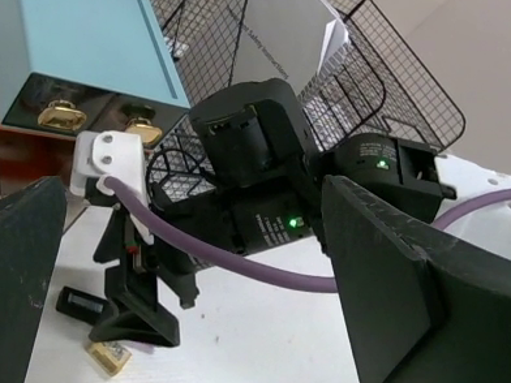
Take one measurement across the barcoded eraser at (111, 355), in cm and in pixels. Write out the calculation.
True size ≈ 2.9 cm
Opposite edges: (99, 343), (123, 367)
Size in the image = √((123 - 99)² + (367 - 343)²) = 34 px
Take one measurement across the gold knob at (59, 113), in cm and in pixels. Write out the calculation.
True size ≈ 3.7 cm
Opposite edges: (42, 110), (85, 120)
Size in the image = √((85 - 42)² + (120 - 110)²) = 44 px
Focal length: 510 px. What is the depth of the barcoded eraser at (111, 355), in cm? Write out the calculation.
Distance = focal length × true size / size in the image = 510 × 2.9 / 34 = 43.5 cm
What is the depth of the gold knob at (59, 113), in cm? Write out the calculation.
Distance = focal length × true size / size in the image = 510 × 3.7 / 44 = 42.9 cm
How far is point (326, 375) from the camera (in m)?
0.591
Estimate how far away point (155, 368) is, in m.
0.463
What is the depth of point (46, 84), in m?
0.406
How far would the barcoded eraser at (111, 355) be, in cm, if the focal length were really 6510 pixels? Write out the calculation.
Distance = focal length × true size / size in the image = 6510 × 2.9 / 34 = 555.3 cm
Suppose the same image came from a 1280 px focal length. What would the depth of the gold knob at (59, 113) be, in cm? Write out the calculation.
Distance = focal length × true size / size in the image = 1280 × 3.7 / 44 = 107.6 cm
